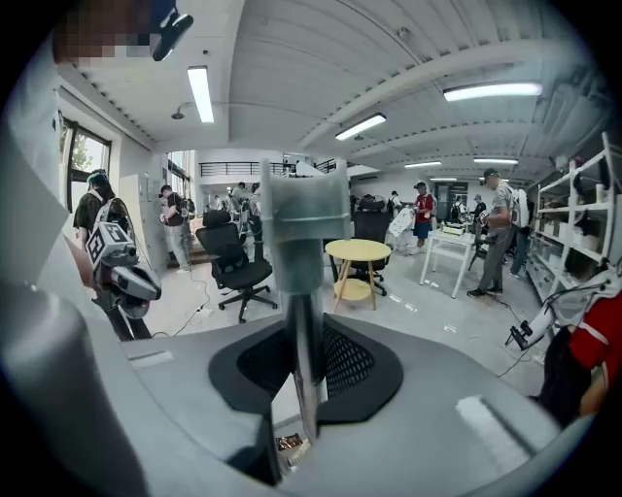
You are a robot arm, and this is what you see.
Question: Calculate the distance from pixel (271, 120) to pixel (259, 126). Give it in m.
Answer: 0.35

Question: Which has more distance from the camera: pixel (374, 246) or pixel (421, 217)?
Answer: pixel (421, 217)

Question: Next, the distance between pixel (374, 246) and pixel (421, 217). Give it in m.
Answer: 2.00

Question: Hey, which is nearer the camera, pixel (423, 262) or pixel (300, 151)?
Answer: pixel (423, 262)

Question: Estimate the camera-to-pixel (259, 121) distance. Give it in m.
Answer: 2.35

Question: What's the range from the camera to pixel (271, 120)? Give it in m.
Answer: 2.37

